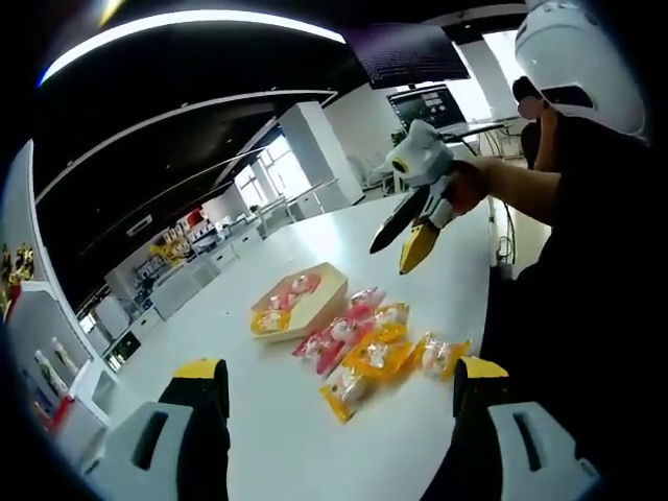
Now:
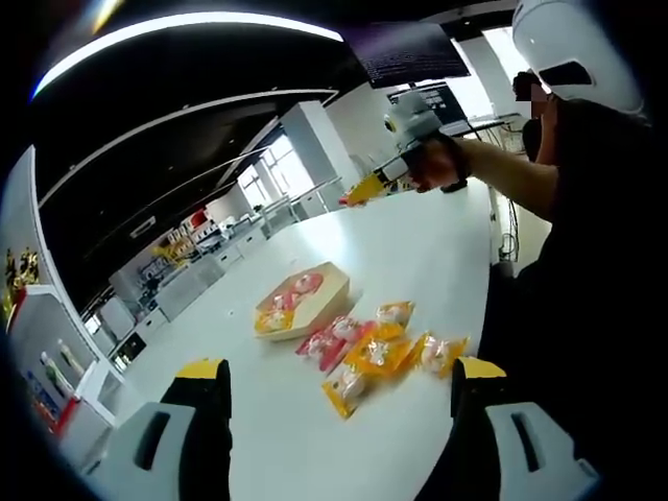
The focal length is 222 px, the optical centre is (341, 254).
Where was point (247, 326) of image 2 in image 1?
[243, 326]
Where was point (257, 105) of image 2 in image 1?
[255, 105]
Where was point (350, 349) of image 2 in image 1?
[348, 351]
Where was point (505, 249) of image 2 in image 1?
[502, 252]
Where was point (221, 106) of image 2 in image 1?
[220, 106]
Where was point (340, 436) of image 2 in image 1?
[339, 441]
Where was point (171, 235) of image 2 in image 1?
[167, 234]
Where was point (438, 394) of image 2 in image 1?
[440, 396]
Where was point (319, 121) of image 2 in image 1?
[318, 122]
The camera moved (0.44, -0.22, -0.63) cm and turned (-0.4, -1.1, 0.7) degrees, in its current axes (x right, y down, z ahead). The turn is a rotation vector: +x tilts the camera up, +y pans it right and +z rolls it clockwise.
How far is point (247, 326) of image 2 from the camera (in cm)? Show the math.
In image 1: (243, 326)
Lens distortion: too large to triangulate
Estimated depth: about 45.4 cm
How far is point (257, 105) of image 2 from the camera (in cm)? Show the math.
In image 1: (255, 105)
Lens distortion: too large to triangulate
Estimated depth: about 312.4 cm
